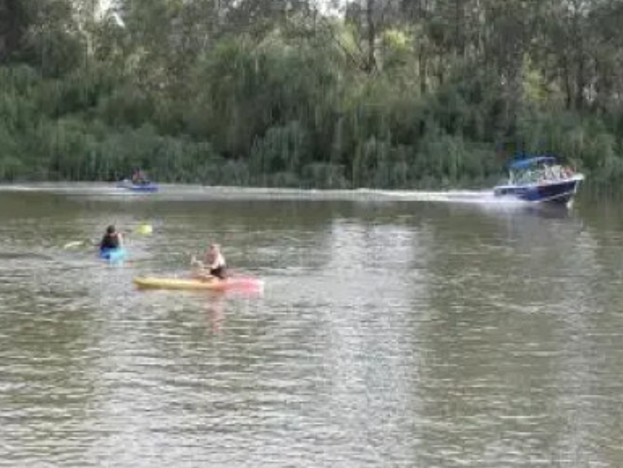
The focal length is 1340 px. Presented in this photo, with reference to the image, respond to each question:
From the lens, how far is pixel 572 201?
63.5 meters

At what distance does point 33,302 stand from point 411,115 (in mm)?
49849

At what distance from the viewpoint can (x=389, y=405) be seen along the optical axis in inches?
743

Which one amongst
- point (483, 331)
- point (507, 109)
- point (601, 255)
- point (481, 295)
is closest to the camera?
point (483, 331)

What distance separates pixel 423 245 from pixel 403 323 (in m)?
16.1

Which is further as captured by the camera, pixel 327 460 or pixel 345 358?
pixel 345 358

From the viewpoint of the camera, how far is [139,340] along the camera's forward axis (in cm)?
2418

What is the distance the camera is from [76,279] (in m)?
33.5

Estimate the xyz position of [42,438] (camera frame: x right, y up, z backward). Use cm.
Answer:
(-339, -257, -1680)

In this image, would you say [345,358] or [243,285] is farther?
[243,285]

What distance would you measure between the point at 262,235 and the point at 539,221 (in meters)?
13.0

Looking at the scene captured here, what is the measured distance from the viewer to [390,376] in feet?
68.8

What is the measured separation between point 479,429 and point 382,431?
4.12 feet

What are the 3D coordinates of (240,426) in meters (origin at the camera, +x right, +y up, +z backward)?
(-0.93, -2.52, -17.46)

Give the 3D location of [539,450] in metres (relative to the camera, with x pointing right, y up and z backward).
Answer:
(2.78, -2.64, -16.34)

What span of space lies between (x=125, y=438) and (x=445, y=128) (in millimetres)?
62738

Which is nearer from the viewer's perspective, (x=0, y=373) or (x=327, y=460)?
(x=327, y=460)

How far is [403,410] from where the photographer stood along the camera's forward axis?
18534 mm

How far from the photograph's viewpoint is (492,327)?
2576 cm

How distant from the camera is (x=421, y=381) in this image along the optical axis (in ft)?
67.4

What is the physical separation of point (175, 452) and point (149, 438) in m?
0.78

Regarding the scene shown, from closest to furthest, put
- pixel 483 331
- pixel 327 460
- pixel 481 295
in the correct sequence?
pixel 327 460 → pixel 483 331 → pixel 481 295

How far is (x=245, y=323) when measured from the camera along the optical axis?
2620 centimetres
